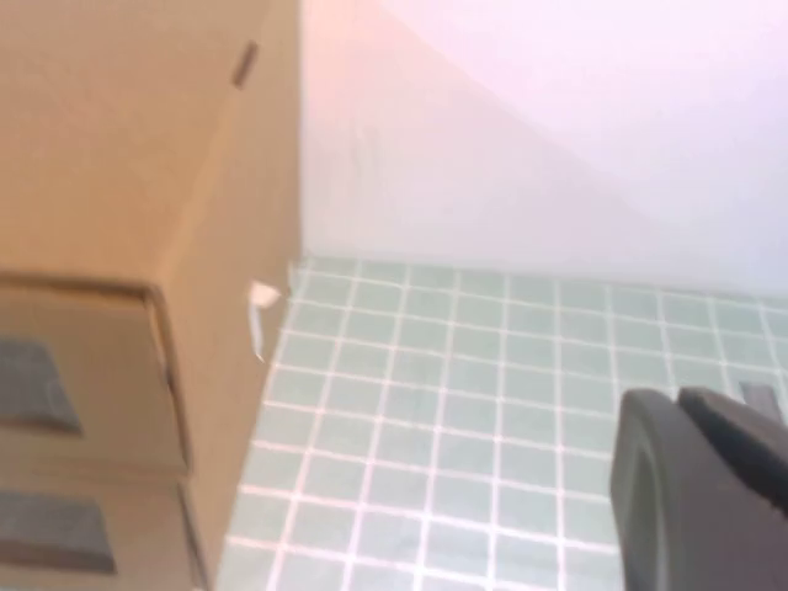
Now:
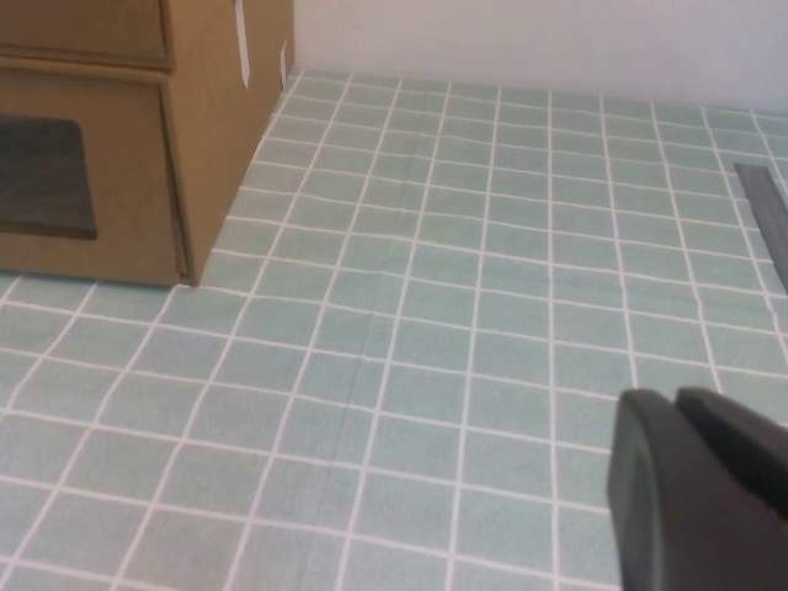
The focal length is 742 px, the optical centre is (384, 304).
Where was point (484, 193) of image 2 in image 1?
[493, 437]
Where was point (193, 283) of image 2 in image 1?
out of view
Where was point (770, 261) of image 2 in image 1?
hidden
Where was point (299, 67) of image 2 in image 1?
[307, 255]
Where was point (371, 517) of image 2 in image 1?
out of view
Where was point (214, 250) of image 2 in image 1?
[228, 539]
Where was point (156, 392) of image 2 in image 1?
out of view
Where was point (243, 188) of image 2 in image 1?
[254, 444]
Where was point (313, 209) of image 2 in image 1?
[325, 471]
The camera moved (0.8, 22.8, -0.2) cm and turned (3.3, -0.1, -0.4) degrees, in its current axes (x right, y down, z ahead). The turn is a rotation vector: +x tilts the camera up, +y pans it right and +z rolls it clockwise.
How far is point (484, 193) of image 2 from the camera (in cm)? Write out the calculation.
In image 1: (493, 437)
Lens distortion: small
Corrected for the turn = (493, 437) rotated by (-3.3, 0.1, 0.4) degrees = (495, 482)
Shift in y = 482 − 193 = 289 px
Pixels from centre = 482 − 304 = 178 px
Depth = (focal length × move down − pixels from centre × move ahead) ÷ shift = (742 × 22.8 − 178 × (-0.2)) ÷ 289 = (16917.6 − (-35.6)) ÷ 289 = 16953.2 ÷ 289 = 58.7 cm
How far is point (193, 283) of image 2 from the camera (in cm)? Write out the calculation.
In image 1: out of view, so can't triangulate
Estimated depth ≈ 47.4 cm
